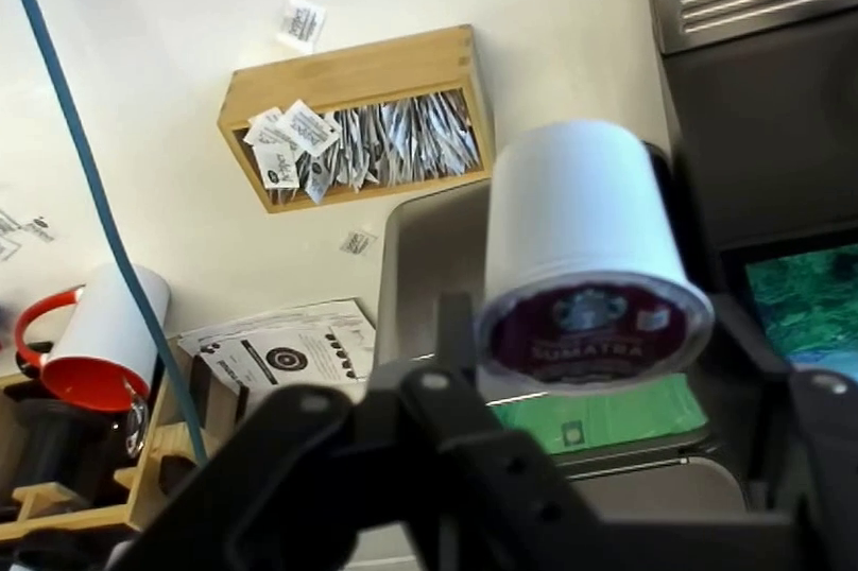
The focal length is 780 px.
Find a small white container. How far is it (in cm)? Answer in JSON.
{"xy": [596, 316], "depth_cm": 15.3}
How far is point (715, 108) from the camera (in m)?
0.46
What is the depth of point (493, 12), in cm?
52.9
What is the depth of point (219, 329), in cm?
79.3
